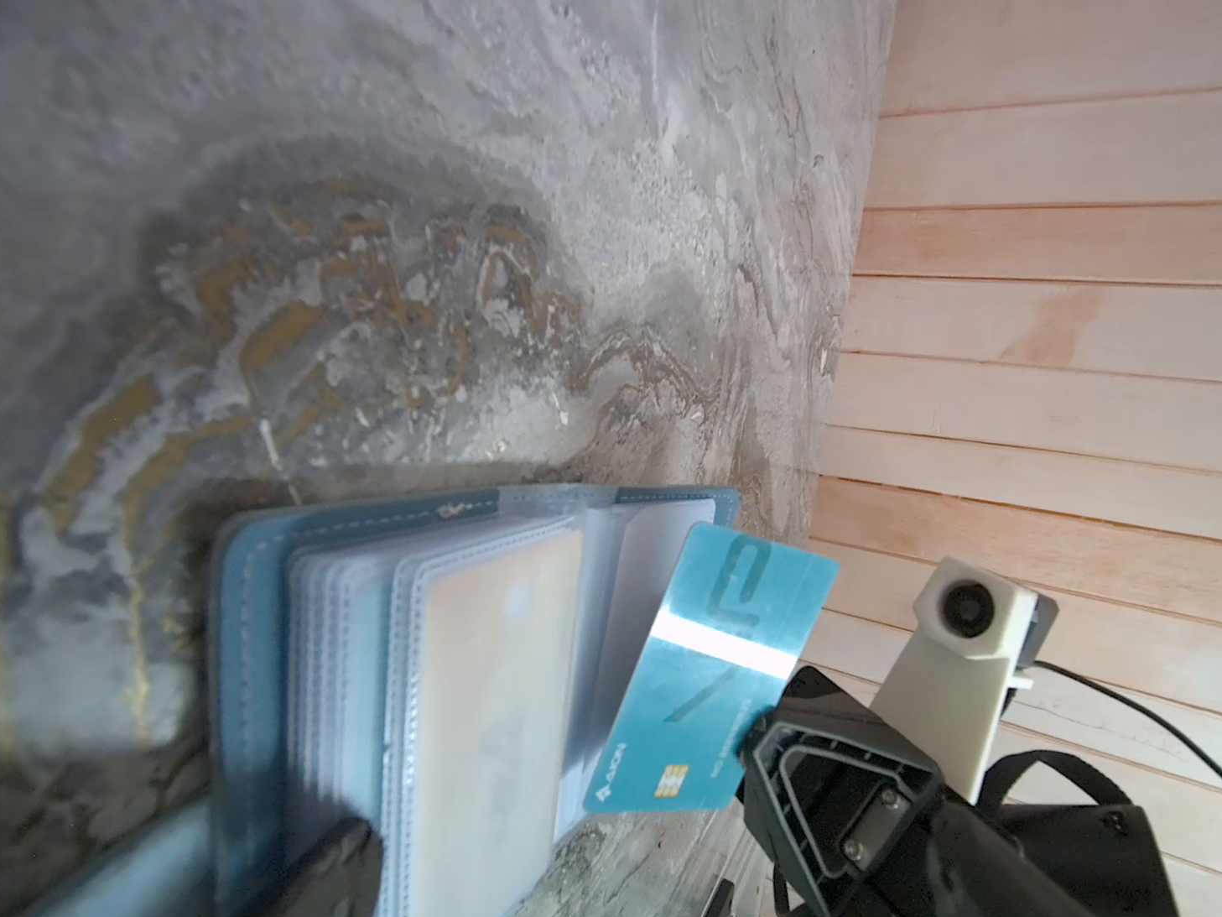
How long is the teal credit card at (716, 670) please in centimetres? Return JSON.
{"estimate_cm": 8.5}
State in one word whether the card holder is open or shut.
Open
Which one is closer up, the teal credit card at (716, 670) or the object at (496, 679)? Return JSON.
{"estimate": "object at (496, 679)"}
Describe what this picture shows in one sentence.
A robotic gripper holds a shiny teal bank card beside a blue card holder with clear sleeves on a grey marbled surface, with pale wooden planks behind.
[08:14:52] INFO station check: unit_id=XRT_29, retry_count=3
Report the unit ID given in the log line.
The unit ID is XRT_29.
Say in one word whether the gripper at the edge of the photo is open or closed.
Open
